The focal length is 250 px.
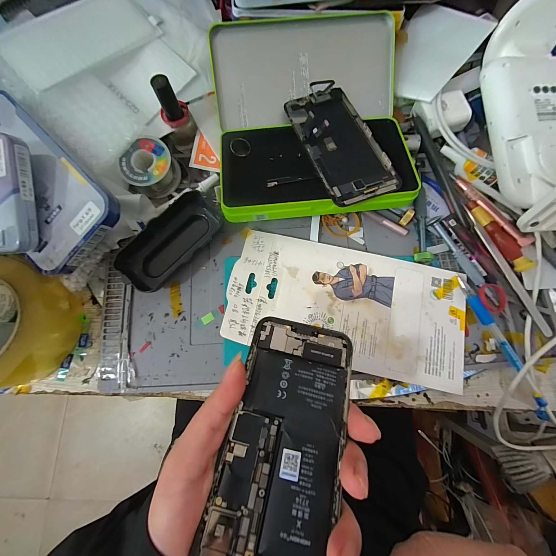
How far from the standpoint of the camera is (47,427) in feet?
3.04

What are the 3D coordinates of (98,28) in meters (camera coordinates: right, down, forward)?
(-0.189, -0.262, 0.264)

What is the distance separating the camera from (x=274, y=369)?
0.17 metres

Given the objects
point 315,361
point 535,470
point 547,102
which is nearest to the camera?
point 315,361

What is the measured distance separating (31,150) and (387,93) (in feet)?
1.18

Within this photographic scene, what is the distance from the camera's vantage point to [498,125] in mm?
247

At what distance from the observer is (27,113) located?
248 mm

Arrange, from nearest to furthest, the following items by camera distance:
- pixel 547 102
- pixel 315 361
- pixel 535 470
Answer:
pixel 315 361 < pixel 547 102 < pixel 535 470

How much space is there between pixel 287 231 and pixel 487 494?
2.772 feet

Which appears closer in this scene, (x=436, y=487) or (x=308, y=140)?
(x=308, y=140)

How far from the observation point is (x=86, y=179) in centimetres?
22.9

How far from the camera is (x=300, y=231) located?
279mm

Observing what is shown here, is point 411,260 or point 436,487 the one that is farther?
point 436,487

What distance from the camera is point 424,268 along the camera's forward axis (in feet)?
0.85

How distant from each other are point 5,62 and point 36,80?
42mm

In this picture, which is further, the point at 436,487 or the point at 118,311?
the point at 436,487

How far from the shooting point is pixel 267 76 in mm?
272

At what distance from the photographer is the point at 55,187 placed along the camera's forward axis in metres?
0.23

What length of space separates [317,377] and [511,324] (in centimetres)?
22.6

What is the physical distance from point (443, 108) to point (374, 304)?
22.5cm

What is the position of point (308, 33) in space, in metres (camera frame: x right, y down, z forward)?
(0.031, -0.256, 0.264)

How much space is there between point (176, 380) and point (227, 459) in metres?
0.12

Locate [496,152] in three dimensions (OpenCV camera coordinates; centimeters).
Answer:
(21.9, -12.7, 25.3)
